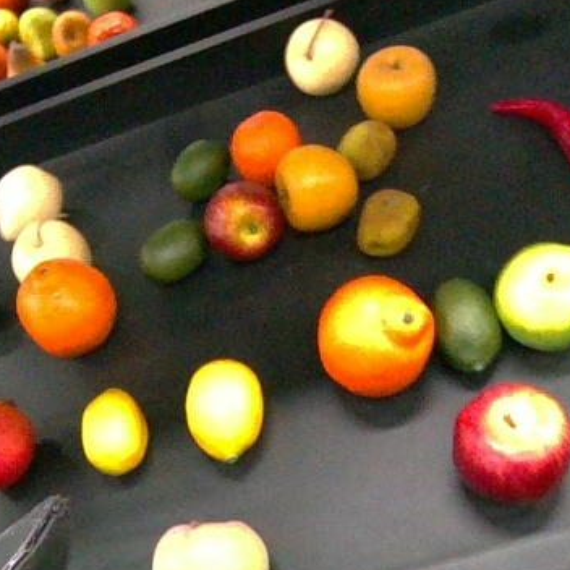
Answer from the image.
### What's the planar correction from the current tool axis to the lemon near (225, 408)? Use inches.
2.0 in left, 8.4 in down

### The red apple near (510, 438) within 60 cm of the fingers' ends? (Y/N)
Y

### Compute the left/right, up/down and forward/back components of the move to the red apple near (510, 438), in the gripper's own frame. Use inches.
5.8 in right, 7.0 in down, 10.9 in forward

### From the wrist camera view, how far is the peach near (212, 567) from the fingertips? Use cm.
35.6 cm

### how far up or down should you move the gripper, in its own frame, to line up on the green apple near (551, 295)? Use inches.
4.8 in down

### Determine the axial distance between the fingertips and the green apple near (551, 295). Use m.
0.381 m

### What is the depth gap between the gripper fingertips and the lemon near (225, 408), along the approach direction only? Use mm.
366 mm

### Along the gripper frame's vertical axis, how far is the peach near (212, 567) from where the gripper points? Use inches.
10.2 in down

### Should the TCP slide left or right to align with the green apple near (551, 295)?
Right

